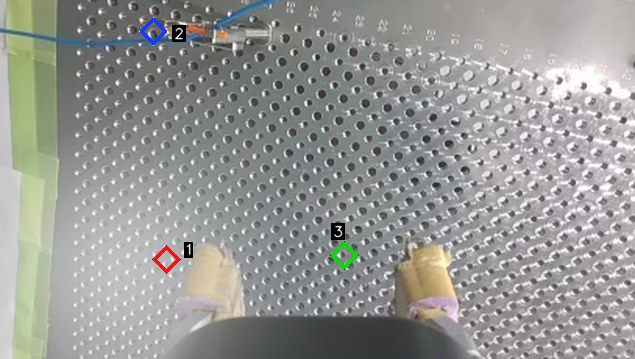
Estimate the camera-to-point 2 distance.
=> 0.431 meters
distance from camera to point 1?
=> 0.496 meters
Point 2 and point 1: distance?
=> 0.229 meters
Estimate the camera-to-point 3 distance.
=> 0.469 meters
